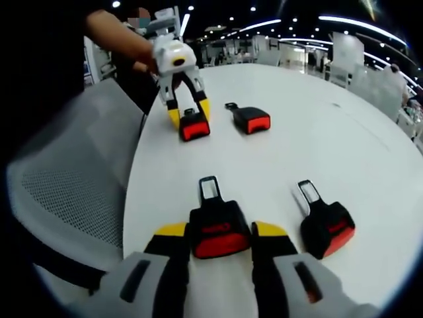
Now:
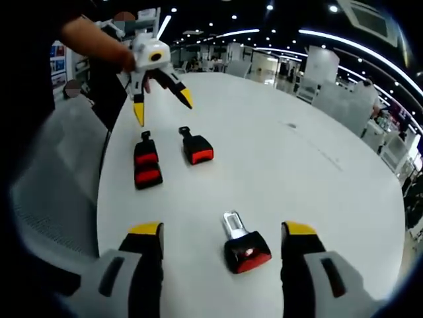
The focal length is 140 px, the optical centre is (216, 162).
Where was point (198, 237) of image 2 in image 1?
[267, 214]
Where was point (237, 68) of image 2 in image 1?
[267, 60]
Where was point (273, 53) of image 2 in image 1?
[299, 44]
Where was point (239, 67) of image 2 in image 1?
[269, 59]
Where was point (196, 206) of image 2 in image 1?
[260, 176]
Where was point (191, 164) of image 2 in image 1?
[246, 134]
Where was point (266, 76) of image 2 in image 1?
[296, 67]
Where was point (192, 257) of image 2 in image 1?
hidden
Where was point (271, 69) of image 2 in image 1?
[299, 60]
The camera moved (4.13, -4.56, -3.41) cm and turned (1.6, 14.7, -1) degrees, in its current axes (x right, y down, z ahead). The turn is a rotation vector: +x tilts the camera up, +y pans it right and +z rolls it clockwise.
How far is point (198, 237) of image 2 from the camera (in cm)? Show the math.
Match in image 1: (267, 214)
Lens distortion: too large to triangulate
Depth ≈ 17.1 cm
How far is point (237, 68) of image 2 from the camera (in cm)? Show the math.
Match in image 1: (267, 60)
Lens distortion: too large to triangulate
Depth ≈ 144.0 cm
